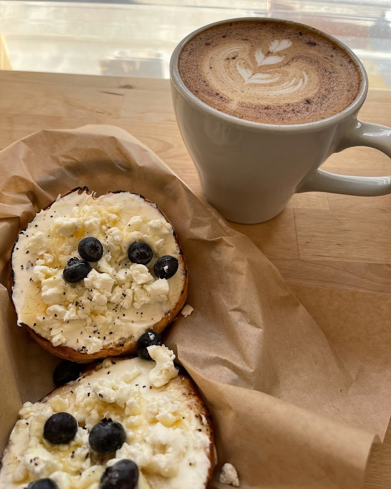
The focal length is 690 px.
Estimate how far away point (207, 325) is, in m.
0.36
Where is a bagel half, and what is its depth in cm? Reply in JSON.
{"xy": [84, 300], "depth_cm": 34.3}
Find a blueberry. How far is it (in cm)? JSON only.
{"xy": [107, 436], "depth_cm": 30.3}
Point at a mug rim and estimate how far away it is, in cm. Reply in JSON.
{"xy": [263, 124], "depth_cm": 33.2}
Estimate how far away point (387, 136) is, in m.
0.36
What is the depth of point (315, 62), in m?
0.38
